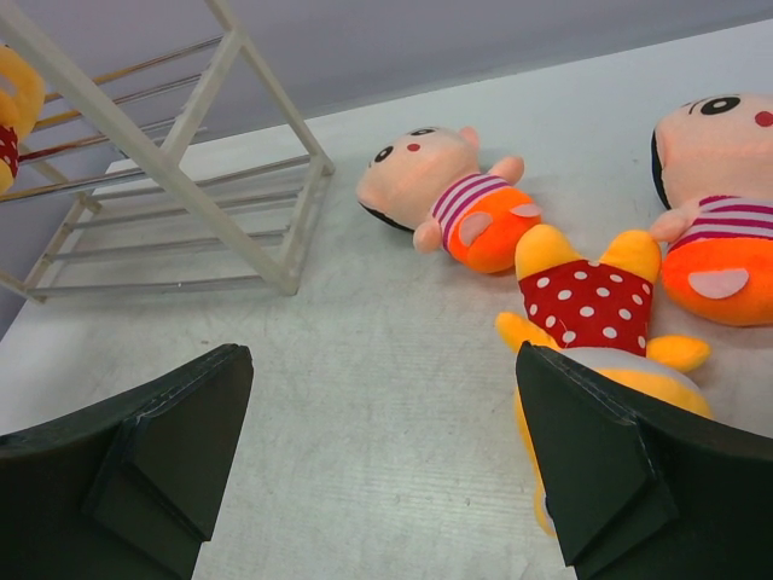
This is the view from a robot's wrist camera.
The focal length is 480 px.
In 3D, how far are the fingertips from the toy @ (425, 186) (m)? No need to be exact.
Answer:
0.28 meters.
What's the sideways correction so the jaws line up with the red dotted dress @ (586, 302) (m)? No need to be exact.
Answer:
Right by 0.14 meters.
how far in front of the tool tip is the red dotted dress @ (586, 302), along the approach
Answer in m. No need to be exact.
Answer:
0.11 meters.
